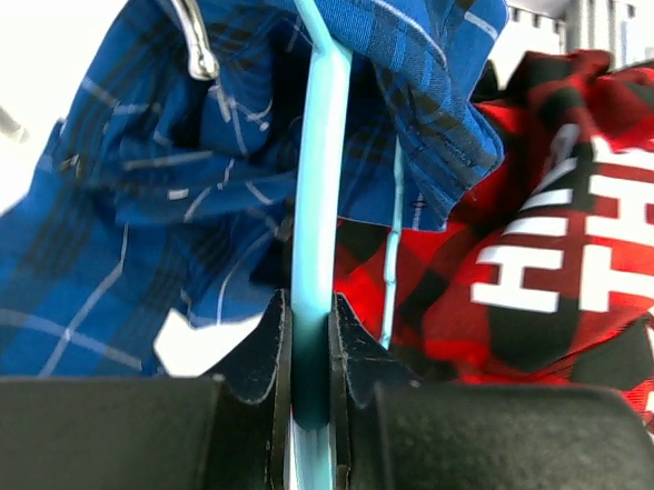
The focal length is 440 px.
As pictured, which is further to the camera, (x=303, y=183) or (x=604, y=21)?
(x=604, y=21)

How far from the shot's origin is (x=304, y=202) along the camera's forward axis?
0.118 m

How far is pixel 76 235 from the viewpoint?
1.149ft

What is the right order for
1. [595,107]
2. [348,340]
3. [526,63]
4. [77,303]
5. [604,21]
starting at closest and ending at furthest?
1. [348,340]
2. [595,107]
3. [526,63]
4. [77,303]
5. [604,21]

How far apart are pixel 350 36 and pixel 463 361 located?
17.0 centimetres

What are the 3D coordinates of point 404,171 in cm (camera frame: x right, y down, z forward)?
(3.0, -2.8, 16.9)

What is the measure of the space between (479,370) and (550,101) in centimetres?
16.4

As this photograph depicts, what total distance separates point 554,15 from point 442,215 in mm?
598

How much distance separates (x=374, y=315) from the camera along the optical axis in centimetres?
26.9

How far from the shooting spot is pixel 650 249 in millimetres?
182

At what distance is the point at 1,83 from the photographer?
0.418 meters

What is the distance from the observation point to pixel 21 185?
39.5 cm

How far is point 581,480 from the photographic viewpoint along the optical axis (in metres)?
0.030

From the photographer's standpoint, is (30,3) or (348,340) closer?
(348,340)

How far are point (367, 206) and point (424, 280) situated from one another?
0.094 m

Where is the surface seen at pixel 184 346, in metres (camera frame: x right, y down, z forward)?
(-0.126, 0.089, 0.380)

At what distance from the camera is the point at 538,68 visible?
0.294m

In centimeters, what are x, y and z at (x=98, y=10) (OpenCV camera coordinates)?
(-24.6, -25.3, 45.8)

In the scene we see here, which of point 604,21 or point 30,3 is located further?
point 604,21

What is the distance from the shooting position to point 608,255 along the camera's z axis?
0.600 ft

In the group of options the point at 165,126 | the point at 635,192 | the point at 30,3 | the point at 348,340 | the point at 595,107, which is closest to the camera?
the point at 348,340

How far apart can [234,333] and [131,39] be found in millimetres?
267

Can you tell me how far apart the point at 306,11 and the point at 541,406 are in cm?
10.6
